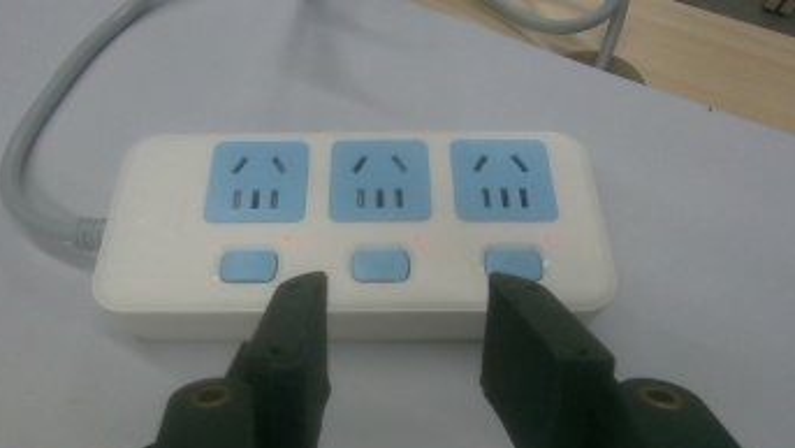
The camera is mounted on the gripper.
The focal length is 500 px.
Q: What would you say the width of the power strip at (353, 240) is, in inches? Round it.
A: Around 3 inches across.
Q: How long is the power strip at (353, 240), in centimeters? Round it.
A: I'd guess 16 centimeters.
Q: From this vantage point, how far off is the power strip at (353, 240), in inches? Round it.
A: Somewhere near 6 inches.
